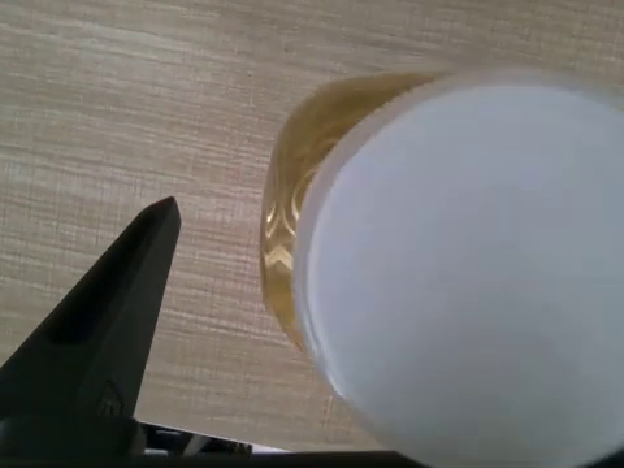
(1) Range to the surface at [55, 359]?
Solution: 7 centimetres
(2) Estimate how far the surface at [274, 356] lies from the surface at [347, 35] in the physical scene.
Solution: 17 centimetres
(3) What is the distance between the camera and the surface at [113, 63]?
Solution: 22 centimetres
